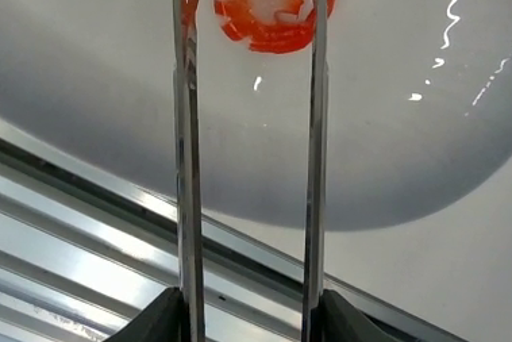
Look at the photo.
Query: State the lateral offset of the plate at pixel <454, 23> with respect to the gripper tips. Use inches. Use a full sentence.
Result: To be in line with the plate at pixel <454, 23>, the fingertips should slide 3.5 in right.
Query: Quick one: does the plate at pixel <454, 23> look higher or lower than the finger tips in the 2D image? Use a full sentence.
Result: In the 2D image, the plate at pixel <454, 23> appears higher than the finger tips.
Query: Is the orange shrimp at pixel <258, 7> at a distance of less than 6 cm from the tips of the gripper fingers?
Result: nope
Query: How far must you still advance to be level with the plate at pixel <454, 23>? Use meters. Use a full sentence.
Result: The along-axis distance from the fingertips to the plate at pixel <454, 23> works out to 0.136 m.
